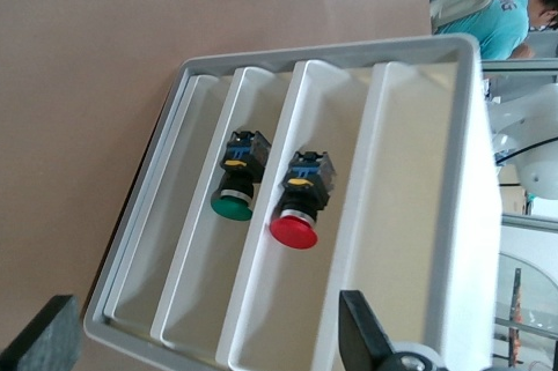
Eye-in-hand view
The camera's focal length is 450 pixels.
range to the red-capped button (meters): 0.347
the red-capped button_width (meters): 0.035
